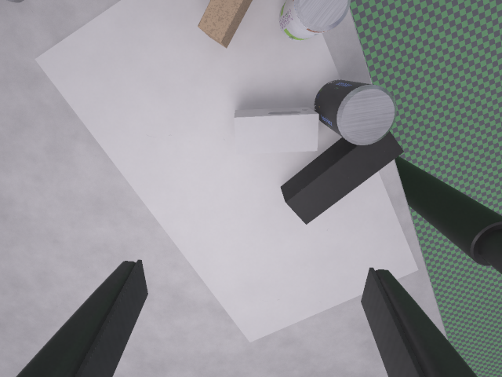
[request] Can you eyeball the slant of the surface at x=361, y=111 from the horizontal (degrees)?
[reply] 0°
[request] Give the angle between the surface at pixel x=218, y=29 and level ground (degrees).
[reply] 0°
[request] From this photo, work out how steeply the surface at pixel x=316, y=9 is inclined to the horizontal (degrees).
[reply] 0°
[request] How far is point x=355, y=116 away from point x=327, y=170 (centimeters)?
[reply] 10.3 centimetres
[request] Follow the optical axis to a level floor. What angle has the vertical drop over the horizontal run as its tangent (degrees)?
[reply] 68°
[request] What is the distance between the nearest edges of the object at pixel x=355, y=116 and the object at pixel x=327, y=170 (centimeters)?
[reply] 1.4 centimetres
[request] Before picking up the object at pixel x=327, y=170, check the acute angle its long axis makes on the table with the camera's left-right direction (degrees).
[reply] 41°
